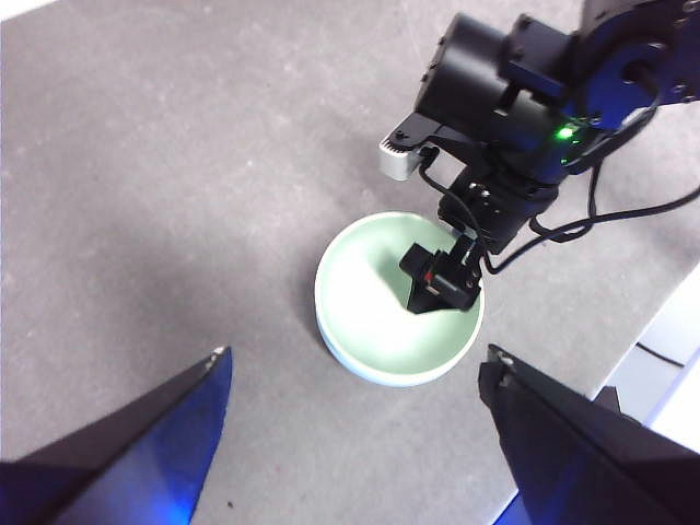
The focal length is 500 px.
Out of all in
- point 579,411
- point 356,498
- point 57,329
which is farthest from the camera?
point 57,329

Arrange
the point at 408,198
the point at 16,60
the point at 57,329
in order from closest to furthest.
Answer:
the point at 57,329 < the point at 408,198 < the point at 16,60

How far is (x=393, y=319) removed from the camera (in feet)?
1.505

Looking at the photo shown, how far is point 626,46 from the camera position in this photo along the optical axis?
9.58 inches

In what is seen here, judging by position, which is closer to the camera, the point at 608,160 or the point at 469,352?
the point at 469,352

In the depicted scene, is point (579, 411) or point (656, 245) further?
point (656, 245)

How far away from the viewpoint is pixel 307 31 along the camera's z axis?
0.672 m

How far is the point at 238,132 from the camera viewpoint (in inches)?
22.53

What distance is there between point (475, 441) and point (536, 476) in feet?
1.161

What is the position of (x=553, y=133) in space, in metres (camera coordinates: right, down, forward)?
(0.116, -0.077, 0.296)

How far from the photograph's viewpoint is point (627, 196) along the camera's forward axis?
0.589 meters

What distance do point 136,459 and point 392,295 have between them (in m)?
0.391

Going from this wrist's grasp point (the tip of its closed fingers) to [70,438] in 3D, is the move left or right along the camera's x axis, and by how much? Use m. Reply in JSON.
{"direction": "left", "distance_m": 0.049}

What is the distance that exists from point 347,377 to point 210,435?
339 millimetres

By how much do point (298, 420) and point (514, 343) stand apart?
0.713 feet

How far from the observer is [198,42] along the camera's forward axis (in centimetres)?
63.9

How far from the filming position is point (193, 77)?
60.7cm

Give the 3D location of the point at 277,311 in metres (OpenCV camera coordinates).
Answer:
(-0.076, 0.045, 0.469)

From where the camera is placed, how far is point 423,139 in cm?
34.0

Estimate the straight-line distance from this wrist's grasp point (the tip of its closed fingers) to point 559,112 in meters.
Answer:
0.225

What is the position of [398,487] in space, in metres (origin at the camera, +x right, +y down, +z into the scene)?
(0.033, 0.183, 0.407)

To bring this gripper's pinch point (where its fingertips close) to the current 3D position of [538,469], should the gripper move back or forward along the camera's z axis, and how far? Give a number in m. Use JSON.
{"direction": "back", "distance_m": 0.032}

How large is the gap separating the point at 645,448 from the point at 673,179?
64.3cm

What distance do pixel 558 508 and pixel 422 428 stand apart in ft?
1.154

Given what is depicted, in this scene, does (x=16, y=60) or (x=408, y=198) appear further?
(x=16, y=60)

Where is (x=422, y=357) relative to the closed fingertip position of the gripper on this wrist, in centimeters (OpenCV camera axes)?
(5.6, 5.4, 29.3)

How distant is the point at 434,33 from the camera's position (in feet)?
2.295
